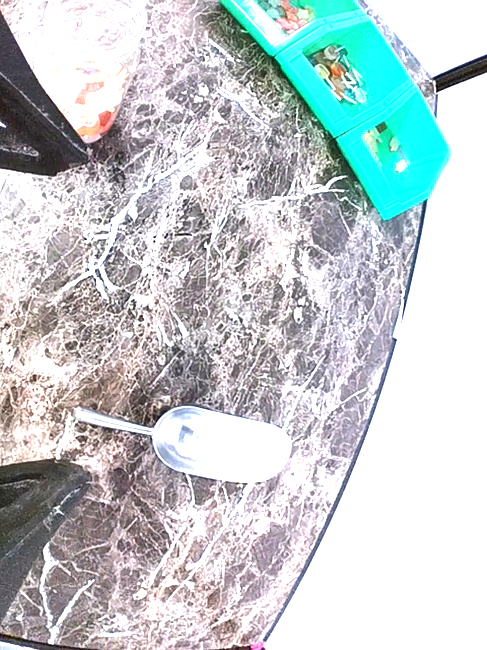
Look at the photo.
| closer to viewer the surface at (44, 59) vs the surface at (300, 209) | surface at (44, 59) |
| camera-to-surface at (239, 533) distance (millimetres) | 330 |
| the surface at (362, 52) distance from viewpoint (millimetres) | 381 |
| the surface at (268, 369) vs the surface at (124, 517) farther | surface at (268, 369) |
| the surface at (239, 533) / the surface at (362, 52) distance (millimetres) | 644 |
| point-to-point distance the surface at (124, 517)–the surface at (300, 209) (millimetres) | 360 |
